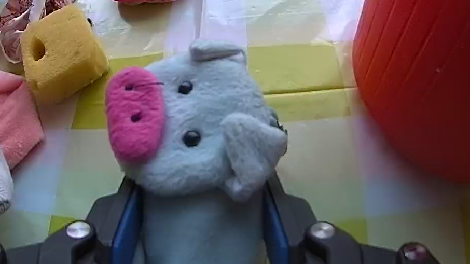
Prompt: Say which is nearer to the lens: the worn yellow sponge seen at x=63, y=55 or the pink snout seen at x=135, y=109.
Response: The pink snout is closest.

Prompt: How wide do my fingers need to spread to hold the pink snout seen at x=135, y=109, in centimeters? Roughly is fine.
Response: Just about 2 cm.

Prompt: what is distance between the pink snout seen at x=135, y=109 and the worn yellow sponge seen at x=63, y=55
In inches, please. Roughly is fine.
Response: About 4 in.

